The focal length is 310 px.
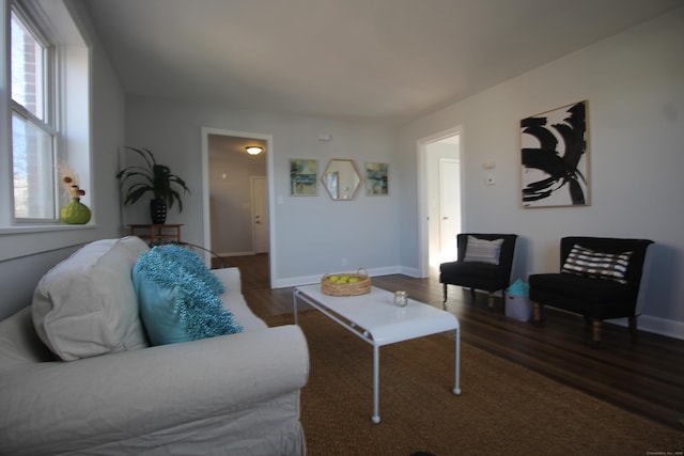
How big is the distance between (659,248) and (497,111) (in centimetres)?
201

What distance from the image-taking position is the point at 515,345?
226cm

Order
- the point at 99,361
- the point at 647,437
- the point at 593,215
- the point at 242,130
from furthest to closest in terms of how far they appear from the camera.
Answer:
the point at 242,130 → the point at 593,215 → the point at 647,437 → the point at 99,361

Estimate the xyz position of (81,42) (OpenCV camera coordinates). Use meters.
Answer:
(-1.69, -1.21, 2.01)

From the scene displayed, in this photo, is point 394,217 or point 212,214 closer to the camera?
point 394,217

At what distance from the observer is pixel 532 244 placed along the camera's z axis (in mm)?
3258

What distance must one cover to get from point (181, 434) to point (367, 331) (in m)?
0.87

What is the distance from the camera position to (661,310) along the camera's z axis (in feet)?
7.93

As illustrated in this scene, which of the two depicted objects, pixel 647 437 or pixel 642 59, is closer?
pixel 647 437

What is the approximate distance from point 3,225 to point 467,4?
2.87 meters

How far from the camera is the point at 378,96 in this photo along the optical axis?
3822 millimetres

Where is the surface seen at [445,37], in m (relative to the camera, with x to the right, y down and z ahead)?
(0.86, -1.59, 2.59)

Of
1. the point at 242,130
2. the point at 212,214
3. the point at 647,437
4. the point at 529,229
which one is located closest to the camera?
the point at 647,437

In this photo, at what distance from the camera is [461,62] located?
300cm

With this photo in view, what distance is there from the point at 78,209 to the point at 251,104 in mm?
2644

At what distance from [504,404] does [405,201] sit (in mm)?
3767

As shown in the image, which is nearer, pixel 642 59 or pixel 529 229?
pixel 642 59

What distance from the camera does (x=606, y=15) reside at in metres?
2.33

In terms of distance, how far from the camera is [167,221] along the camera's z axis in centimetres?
376

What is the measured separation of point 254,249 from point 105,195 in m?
5.79

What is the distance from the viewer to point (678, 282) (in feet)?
7.64

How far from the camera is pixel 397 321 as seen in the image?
1.55 metres

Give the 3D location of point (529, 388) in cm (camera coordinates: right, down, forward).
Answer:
(103, 88, 170)
